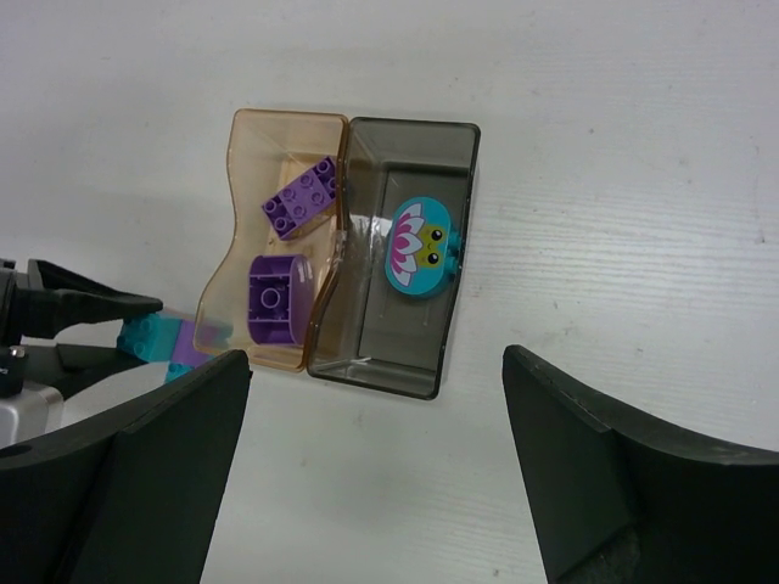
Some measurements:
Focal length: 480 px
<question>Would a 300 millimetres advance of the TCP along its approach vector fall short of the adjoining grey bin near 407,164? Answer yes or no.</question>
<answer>no</answer>
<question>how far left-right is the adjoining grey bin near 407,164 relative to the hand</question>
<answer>17 millimetres to the right.</answer>
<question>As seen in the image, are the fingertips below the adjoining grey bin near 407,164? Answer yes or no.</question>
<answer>Yes.</answer>
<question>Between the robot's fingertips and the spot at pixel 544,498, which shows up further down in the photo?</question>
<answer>The spot at pixel 544,498.</answer>
